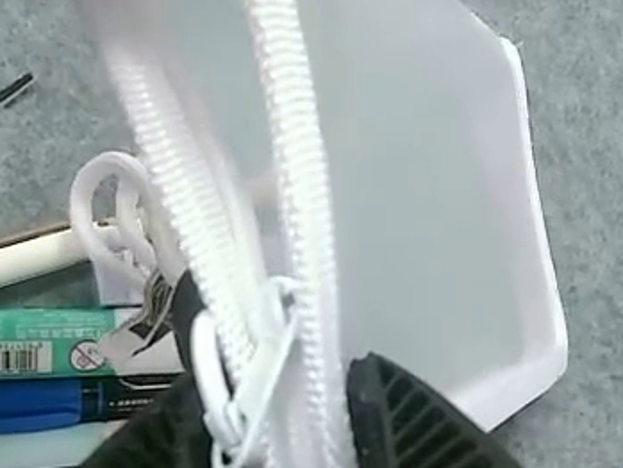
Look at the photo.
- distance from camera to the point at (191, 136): 5 inches
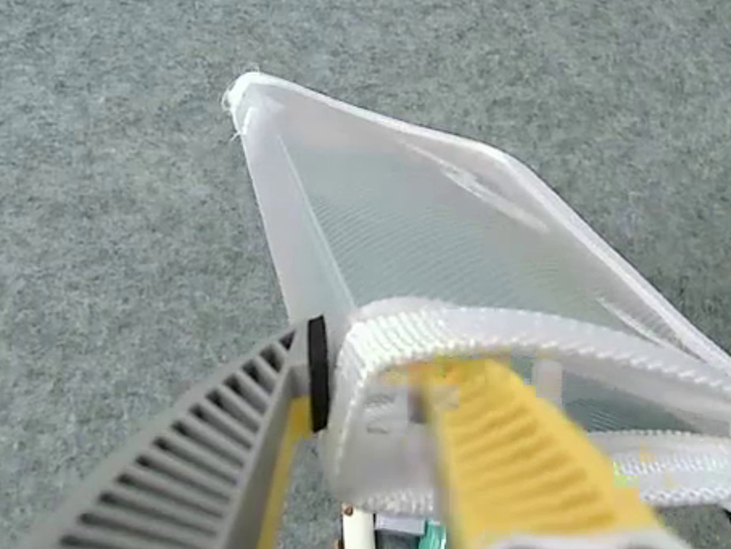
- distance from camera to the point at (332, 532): 10 inches
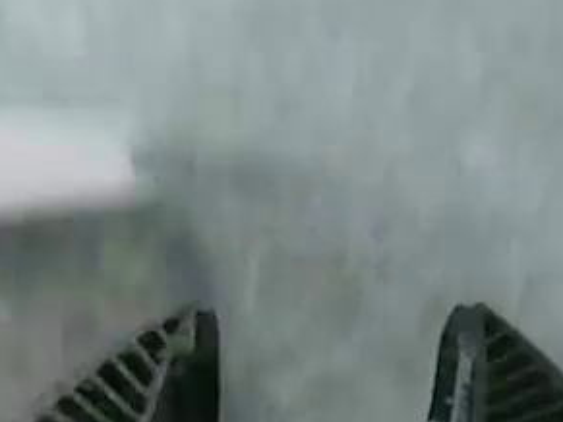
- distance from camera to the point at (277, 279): 10 inches
